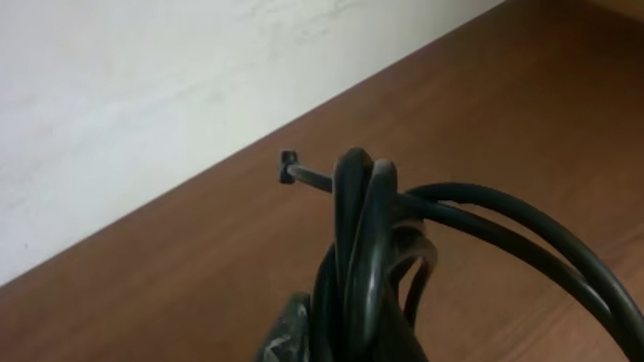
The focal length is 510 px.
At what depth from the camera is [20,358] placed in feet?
1.774

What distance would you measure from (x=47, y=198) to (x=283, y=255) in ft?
0.873

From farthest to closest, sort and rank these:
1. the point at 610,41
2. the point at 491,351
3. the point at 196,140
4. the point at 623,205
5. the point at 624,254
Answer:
1. the point at 610,41
2. the point at 196,140
3. the point at 623,205
4. the point at 624,254
5. the point at 491,351

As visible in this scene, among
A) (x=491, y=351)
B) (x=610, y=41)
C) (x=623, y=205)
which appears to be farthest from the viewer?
(x=610, y=41)

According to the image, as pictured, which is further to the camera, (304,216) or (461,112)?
(461,112)

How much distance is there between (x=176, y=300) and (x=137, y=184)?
15.9 centimetres

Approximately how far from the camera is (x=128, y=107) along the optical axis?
0.563m

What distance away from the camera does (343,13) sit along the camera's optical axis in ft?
2.160

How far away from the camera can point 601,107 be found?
0.651 m

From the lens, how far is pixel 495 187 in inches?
23.29

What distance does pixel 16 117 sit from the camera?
1.643 ft

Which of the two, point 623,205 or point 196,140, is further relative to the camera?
point 196,140

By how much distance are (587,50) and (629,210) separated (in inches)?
12.04

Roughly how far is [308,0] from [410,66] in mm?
223

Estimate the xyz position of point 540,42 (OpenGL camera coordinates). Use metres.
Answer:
(0.347, 0.218, -0.762)

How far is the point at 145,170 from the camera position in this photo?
2.044ft

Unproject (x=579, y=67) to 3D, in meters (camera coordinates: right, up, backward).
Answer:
(0.381, 0.167, -0.711)

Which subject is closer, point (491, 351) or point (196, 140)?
point (491, 351)

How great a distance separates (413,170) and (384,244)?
0.550 m

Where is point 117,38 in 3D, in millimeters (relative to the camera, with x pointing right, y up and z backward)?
(-206, 144, -510)

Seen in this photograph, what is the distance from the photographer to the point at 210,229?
2.015 ft

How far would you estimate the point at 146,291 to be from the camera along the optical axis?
0.571 metres

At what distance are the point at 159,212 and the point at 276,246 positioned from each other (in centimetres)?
16.5
